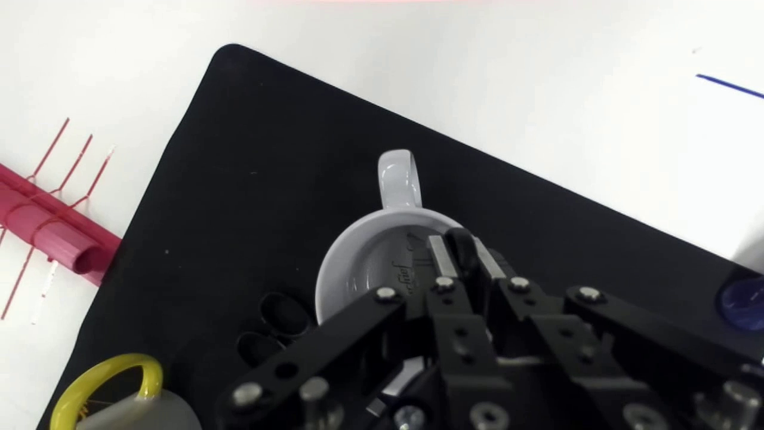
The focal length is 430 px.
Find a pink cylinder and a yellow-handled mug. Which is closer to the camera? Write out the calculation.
Pink cylinder: at (51, 236), depth ≈ 33.9 cm
Yellow-handled mug: at (152, 409), depth ≈ 30.6 cm
Depths: 30.6 < 33.9
Closer: yellow-handled mug
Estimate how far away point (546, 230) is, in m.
0.30
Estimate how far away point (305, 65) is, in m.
0.34
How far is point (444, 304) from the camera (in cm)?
11.8
